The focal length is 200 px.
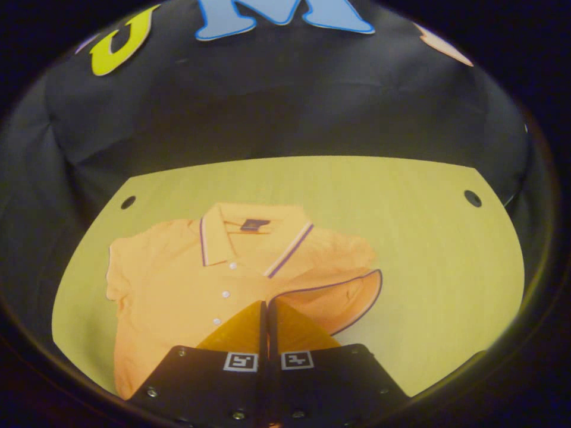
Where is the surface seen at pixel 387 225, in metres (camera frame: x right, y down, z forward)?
(0.158, 0.019, 0.264)

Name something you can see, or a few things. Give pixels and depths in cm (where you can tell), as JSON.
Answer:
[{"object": "collar", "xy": [254, 238], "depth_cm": 27.4}, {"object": "whole shirt", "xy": [193, 285], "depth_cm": 21.4}, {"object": "counter", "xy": [438, 267]}]

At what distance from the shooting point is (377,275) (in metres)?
0.20

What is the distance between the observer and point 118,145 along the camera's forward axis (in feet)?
1.26

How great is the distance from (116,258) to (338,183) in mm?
450

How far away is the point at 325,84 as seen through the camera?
11.61 inches

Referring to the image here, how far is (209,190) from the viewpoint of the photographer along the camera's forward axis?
376 mm

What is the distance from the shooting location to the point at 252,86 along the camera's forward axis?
0.31 m

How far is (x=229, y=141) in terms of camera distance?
0.41 metres

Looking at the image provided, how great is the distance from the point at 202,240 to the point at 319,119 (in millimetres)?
355

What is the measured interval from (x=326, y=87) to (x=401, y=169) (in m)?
0.26

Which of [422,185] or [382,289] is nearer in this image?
[382,289]

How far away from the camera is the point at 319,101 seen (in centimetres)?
32.8

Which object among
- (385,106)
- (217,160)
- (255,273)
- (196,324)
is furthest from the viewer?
(217,160)

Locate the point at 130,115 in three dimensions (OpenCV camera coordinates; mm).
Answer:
(-402, -312, 315)

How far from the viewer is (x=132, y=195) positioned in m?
0.40

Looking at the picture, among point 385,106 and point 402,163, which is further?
point 402,163

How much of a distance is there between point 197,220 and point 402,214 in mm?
350
